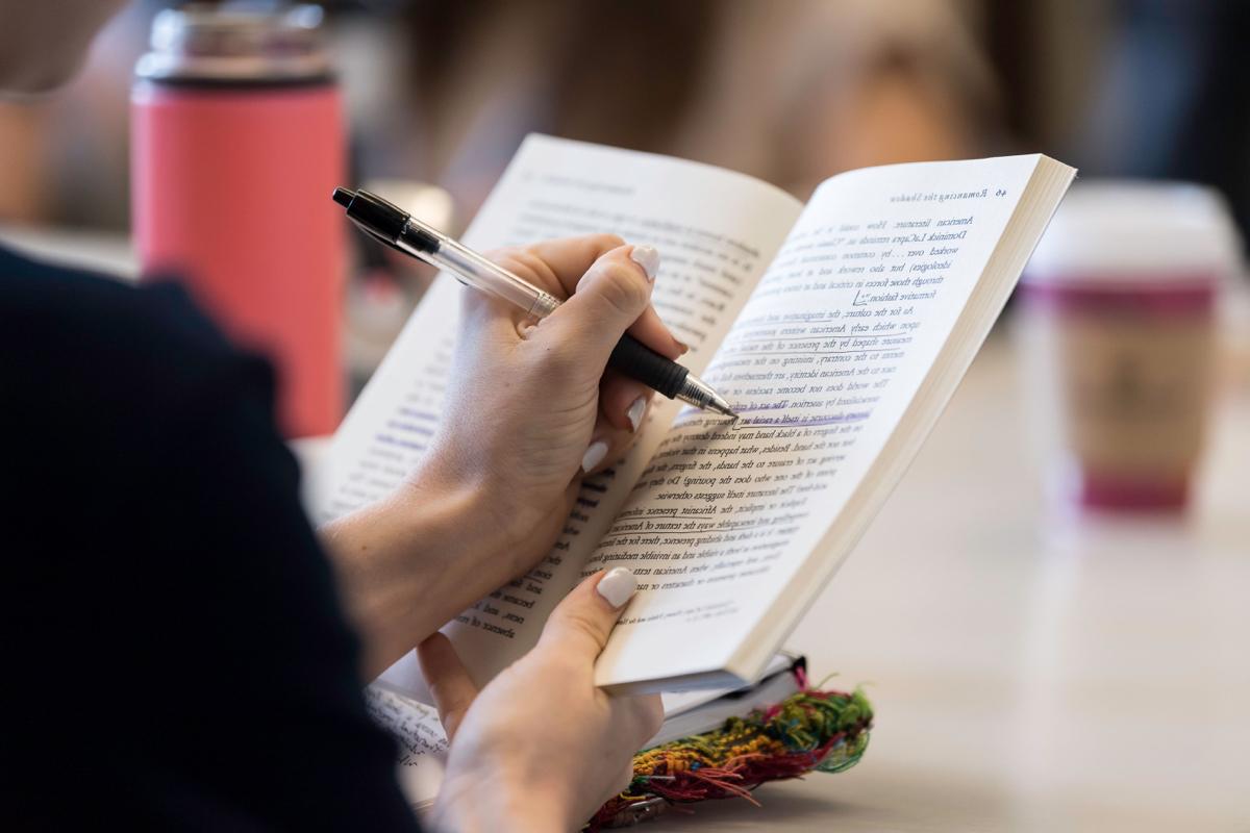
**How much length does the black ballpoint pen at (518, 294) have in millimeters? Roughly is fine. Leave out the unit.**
143

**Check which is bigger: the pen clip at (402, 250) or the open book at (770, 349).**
open book

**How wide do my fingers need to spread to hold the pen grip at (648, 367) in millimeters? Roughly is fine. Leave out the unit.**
10

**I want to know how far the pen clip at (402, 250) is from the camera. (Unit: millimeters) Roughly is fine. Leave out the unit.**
776

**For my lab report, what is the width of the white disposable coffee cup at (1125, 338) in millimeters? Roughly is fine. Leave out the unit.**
83

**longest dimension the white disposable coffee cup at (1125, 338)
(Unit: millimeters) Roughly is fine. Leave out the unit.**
142

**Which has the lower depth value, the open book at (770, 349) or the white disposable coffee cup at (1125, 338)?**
open book

